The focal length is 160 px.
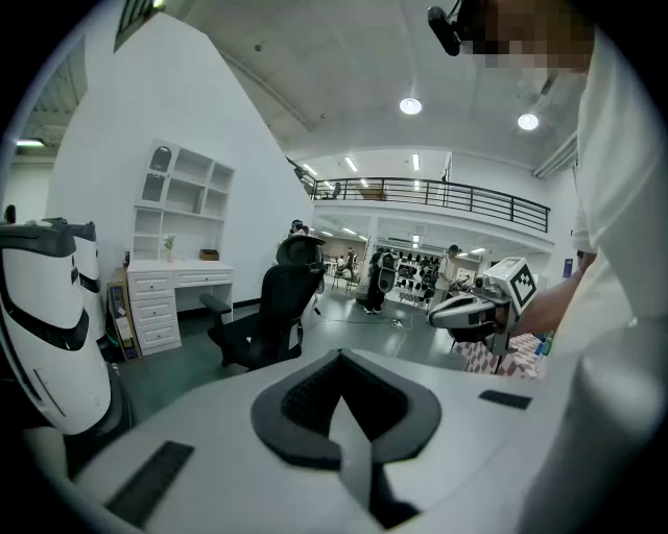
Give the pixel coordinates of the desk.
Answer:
(172,285)

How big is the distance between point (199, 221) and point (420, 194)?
5390 millimetres

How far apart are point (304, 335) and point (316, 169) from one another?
27.867 ft

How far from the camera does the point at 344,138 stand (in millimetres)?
5054

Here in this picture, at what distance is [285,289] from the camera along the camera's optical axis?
737 millimetres

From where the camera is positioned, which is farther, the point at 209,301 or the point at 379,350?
the point at 379,350

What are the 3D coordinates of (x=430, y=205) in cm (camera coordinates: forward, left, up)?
(392.0, -268.1, 179.4)

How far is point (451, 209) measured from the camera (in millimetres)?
3670

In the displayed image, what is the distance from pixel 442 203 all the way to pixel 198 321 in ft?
20.296

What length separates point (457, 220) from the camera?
3.677m

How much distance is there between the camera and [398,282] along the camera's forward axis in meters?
4.936

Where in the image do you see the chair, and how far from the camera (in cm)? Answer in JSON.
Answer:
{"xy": [269, 312], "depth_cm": 70.3}

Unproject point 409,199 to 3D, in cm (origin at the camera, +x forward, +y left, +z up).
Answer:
(452.6, -233.9, 221.2)

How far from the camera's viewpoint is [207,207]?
1.507m

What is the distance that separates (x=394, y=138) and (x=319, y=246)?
587.2cm

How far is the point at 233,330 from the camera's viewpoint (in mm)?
949

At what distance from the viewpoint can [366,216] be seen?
191.62 inches

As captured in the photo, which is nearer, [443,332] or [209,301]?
[209,301]

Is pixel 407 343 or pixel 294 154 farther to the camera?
pixel 294 154
